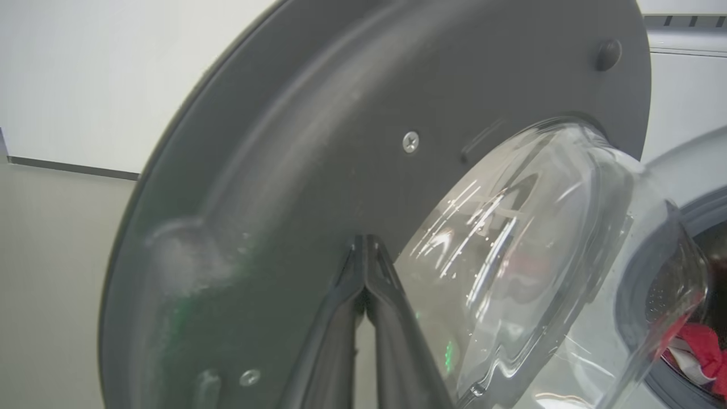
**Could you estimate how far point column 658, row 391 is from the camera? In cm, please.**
31.8 centimetres

